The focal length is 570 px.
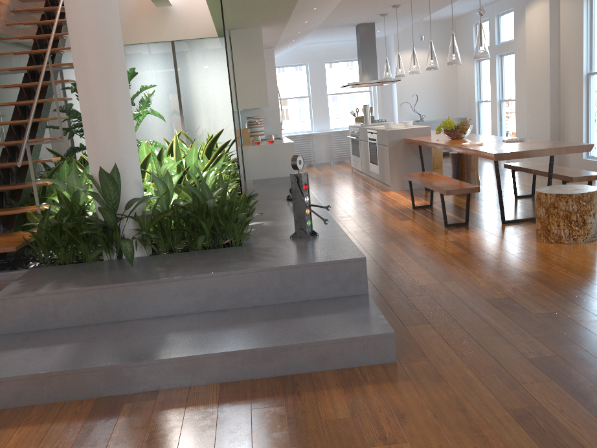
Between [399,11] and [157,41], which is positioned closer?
[157,41]

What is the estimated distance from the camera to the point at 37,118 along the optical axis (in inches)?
198

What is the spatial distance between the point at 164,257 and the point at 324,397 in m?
1.62

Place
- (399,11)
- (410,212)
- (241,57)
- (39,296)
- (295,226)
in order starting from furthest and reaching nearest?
(399,11)
(241,57)
(410,212)
(295,226)
(39,296)

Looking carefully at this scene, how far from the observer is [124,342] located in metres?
2.91

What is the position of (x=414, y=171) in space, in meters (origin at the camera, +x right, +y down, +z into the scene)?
(1.58, -0.71, 7.89)

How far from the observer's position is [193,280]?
322 cm

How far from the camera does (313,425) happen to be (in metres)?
2.29

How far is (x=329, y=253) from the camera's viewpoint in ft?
11.3

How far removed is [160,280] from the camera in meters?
3.20

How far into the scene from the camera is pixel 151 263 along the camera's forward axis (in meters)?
3.57

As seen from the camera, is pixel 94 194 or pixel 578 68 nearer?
pixel 94 194

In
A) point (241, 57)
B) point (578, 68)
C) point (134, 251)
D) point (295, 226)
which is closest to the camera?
point (134, 251)

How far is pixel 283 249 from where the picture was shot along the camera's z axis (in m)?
3.63

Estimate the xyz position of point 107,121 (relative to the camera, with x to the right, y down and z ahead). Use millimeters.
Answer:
(-1214, -653, 3622)

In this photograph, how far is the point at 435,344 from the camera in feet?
9.63

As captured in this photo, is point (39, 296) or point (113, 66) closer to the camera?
point (39, 296)

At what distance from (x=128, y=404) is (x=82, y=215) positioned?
1.60 m

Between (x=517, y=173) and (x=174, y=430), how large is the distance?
24.3 ft

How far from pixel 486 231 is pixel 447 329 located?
2318mm

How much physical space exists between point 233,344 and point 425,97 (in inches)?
404

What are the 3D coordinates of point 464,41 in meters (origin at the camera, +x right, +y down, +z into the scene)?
(3.31, -3.64, 11.46)

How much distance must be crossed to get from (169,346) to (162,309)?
1.50ft
